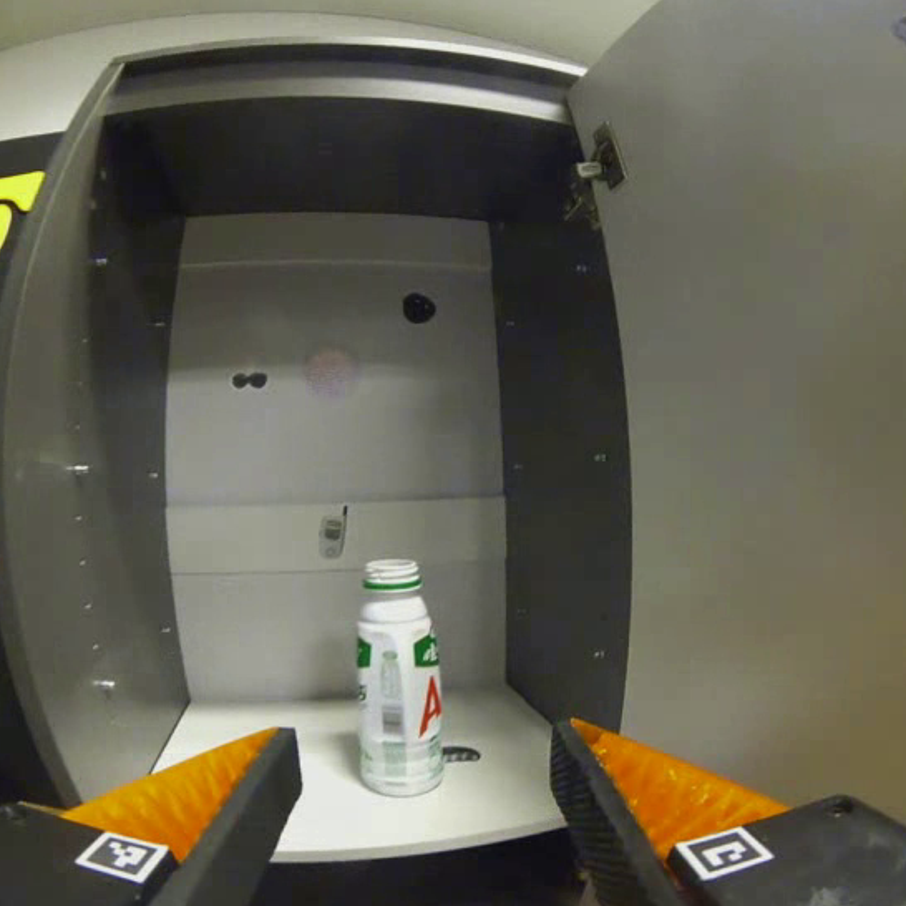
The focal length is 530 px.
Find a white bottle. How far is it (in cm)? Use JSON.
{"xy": [399, 677], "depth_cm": 32.2}
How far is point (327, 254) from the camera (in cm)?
53.1
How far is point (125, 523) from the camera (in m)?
0.373
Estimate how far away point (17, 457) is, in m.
0.215
